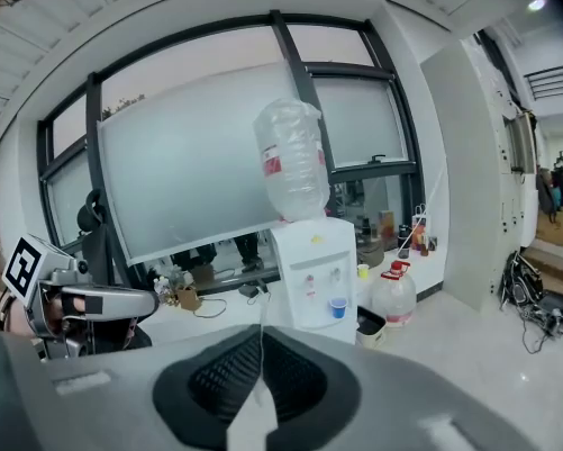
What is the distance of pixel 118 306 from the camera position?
11.5 centimetres

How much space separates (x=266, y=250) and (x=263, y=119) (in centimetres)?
104.4

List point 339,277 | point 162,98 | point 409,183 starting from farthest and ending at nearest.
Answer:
point 409,183 > point 162,98 > point 339,277

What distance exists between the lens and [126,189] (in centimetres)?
103.0

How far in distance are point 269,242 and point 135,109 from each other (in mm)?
1601

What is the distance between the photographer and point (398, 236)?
1.218m

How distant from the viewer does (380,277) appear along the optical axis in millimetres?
911

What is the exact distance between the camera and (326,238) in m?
0.624

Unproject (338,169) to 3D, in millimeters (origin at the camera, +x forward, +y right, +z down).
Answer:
(1218, 421, -412)

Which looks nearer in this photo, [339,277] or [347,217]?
[339,277]

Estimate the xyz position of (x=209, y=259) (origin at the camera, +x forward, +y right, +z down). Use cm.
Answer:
(136.3, -62.0, 28.8)

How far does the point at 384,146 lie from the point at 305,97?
0.769 m

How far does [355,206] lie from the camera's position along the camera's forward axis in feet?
5.280

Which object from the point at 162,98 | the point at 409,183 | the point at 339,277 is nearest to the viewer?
the point at 339,277

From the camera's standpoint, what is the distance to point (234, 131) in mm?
1119

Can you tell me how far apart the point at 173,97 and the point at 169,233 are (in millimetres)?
1078

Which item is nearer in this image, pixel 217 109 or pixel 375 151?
pixel 217 109

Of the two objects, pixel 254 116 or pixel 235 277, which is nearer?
pixel 254 116

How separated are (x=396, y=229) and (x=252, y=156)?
1560mm

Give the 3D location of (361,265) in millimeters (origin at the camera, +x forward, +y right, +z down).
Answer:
(1110, 553, 267)

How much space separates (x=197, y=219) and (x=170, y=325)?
0.775 meters

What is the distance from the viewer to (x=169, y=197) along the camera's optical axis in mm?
1105

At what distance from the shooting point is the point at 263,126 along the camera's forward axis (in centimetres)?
61.5
